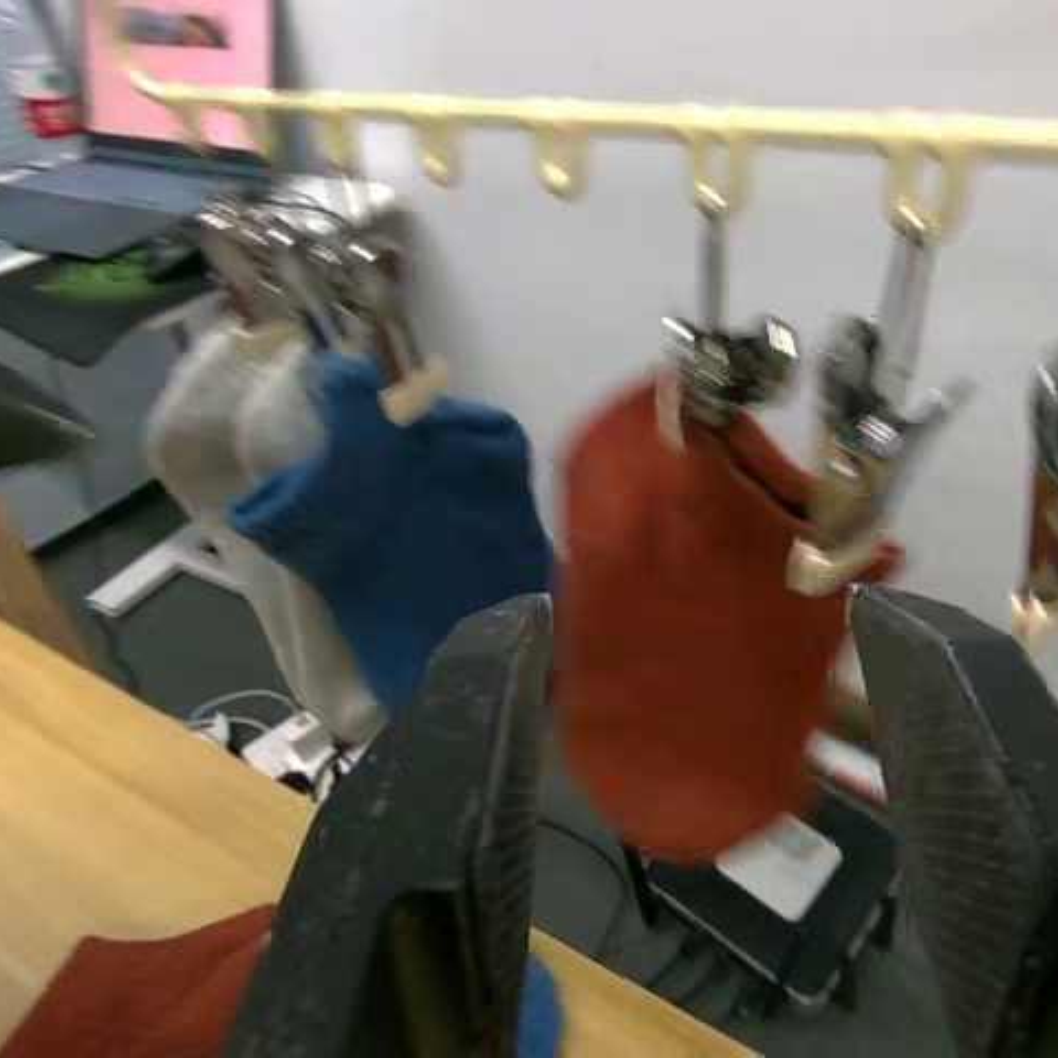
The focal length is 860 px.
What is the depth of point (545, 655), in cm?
8.7
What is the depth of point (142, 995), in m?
0.281
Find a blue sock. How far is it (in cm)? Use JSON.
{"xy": [355, 505], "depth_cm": 24.1}
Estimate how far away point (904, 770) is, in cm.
8.8
